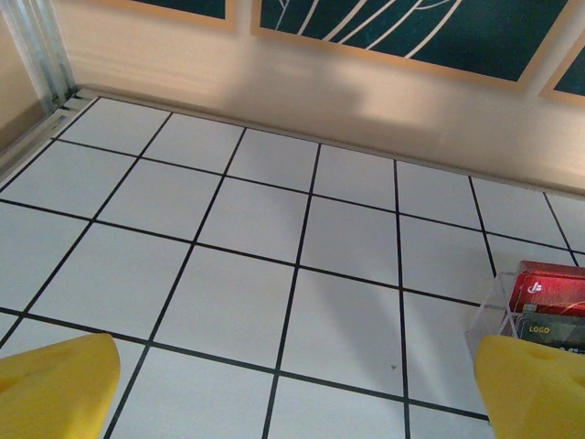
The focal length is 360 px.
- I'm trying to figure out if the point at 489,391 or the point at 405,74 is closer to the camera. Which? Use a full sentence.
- Between the point at 405,74 and the point at 489,391, the nearer to the camera turns out to be the point at 489,391.
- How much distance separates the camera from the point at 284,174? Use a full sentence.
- Relative to the camera, the point at 284,174 sits at a depth of 424 millimeters.
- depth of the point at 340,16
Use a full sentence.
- Judging by eye, the point at 340,16 is 399 millimeters from the camera.
